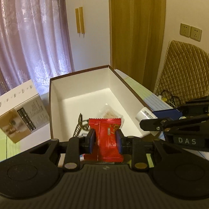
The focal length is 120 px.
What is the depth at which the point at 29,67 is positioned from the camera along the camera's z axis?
1126mm

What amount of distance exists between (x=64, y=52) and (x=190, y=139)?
4.688 feet

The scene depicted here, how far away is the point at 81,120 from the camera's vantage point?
1.342ft

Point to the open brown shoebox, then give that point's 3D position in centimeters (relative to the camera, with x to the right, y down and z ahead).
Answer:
(82,90), at (-9.4, -6.3, 51.0)

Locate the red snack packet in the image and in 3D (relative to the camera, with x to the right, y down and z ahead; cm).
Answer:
(106, 136), at (0.3, 4.2, 15.2)

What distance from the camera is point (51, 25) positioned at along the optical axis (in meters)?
0.96

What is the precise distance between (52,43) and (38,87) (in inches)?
22.19

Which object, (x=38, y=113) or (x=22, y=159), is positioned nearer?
(x=22, y=159)

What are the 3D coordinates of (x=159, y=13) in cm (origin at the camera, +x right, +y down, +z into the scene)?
(38.8, -64.6, 59.9)

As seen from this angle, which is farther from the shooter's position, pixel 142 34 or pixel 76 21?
pixel 76 21

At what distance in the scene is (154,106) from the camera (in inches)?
17.99

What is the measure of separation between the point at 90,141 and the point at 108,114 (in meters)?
0.30

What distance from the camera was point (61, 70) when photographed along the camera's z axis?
1365mm

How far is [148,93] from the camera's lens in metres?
0.52

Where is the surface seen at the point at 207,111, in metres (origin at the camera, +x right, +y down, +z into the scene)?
(0.143, 0.010, 0.120)

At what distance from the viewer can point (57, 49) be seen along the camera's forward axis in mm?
1178

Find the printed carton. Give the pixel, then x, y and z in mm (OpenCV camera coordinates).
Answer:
(18,114), at (-270, 32, 304)

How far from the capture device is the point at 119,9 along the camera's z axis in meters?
0.47

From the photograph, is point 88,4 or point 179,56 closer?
point 88,4

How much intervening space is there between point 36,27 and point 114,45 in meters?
0.94
